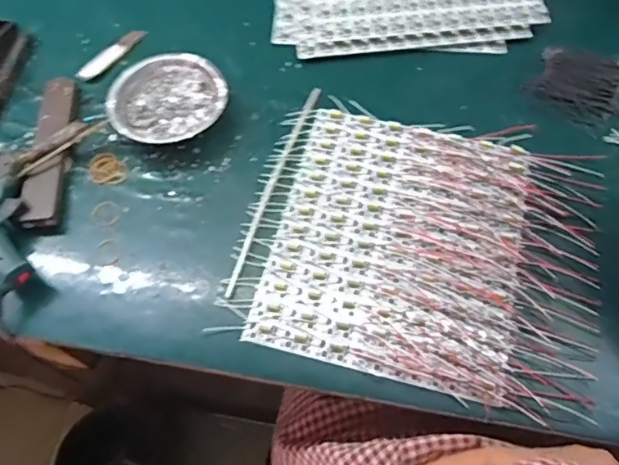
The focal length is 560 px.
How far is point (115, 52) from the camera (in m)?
0.71
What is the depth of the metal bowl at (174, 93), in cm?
64.9
